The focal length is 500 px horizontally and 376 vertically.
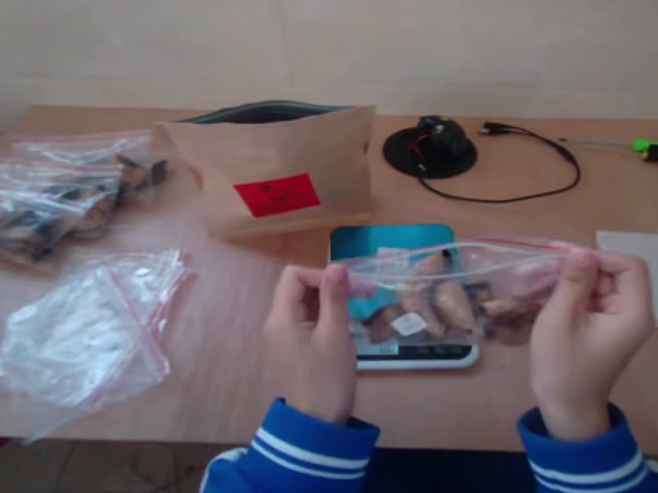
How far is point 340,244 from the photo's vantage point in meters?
0.519

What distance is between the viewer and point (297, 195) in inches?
18.30

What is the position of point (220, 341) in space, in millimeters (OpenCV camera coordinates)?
(-95, 107, 501)

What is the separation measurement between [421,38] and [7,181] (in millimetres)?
536

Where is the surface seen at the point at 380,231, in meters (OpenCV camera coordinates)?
(0.055, -0.021, 0.529)

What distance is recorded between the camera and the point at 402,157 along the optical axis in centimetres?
61.9

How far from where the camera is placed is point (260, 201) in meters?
0.468

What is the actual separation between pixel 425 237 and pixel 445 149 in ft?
0.611

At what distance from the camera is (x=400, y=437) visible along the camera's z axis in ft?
1.486

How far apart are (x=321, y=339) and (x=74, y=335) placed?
27.3 cm

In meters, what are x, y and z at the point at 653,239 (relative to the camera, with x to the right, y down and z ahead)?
(0.360, -0.008, 0.533)

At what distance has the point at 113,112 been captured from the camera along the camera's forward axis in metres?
0.699

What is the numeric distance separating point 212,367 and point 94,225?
0.237 m

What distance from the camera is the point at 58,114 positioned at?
27.83 inches

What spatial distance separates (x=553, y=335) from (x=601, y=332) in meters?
0.025

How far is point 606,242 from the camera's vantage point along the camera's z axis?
1.761ft

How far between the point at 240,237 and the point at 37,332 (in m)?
0.199

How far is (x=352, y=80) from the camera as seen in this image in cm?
62.2
